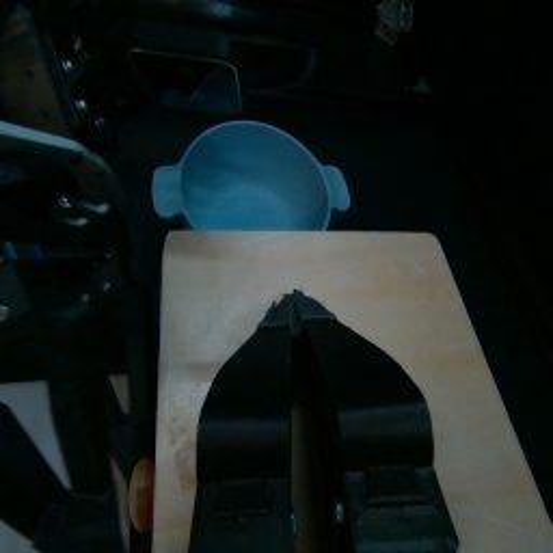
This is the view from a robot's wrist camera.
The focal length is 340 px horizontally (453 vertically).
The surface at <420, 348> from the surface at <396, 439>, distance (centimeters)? 9.0 centimeters
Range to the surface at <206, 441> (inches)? 2.8 inches
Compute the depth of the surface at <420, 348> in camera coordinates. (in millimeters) 152 millimeters
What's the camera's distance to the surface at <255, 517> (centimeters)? 6.8 centimeters
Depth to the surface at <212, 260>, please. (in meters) 0.150 meters
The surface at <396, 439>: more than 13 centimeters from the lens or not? no
